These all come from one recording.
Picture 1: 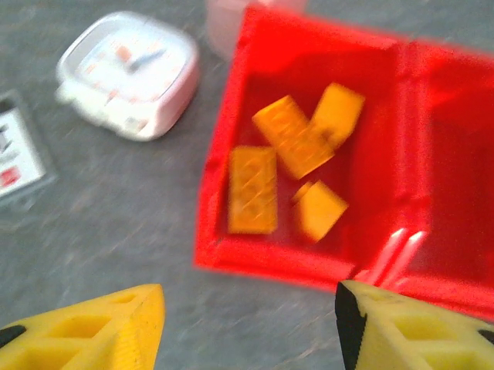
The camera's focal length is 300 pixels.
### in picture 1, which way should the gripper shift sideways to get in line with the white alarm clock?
Left

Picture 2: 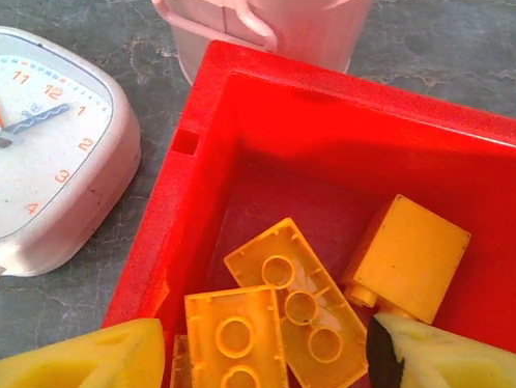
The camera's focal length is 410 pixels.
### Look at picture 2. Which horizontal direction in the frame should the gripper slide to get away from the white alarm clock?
Right

